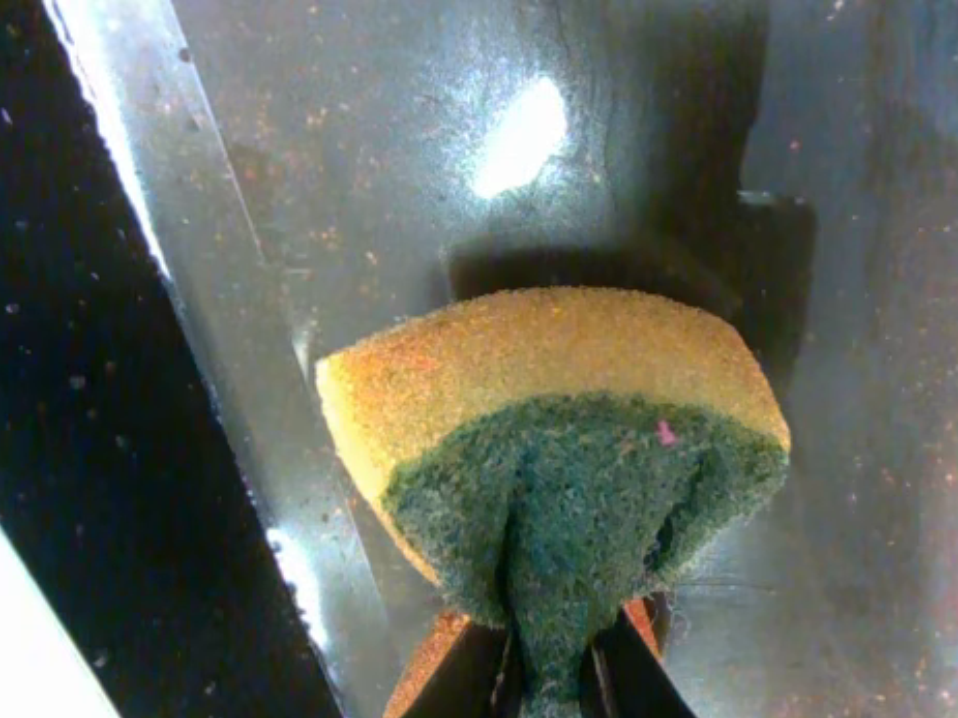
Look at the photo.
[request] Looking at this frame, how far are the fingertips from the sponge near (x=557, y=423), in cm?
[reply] ~3.7 centimetres
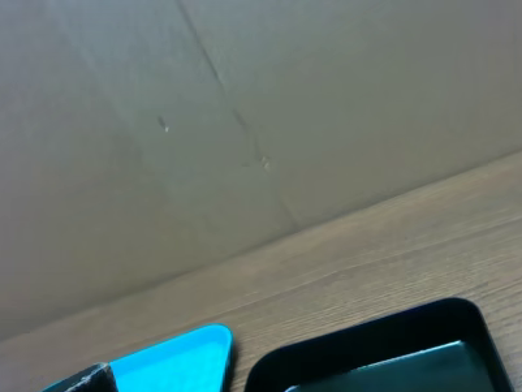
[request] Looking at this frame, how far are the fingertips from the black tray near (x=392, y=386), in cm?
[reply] ~24.7 centimetres
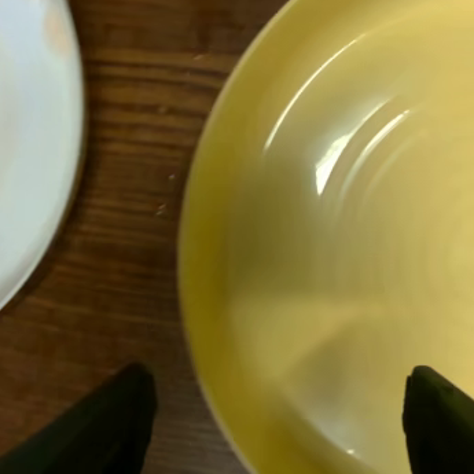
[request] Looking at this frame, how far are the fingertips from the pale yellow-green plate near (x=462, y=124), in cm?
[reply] ~9.9 centimetres
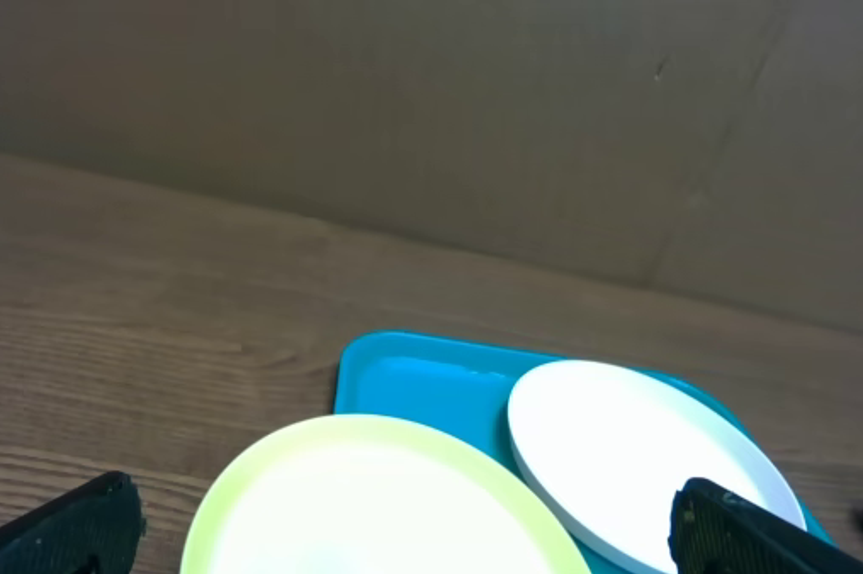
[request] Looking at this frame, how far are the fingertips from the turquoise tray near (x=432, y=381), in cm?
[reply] ~30.4 centimetres
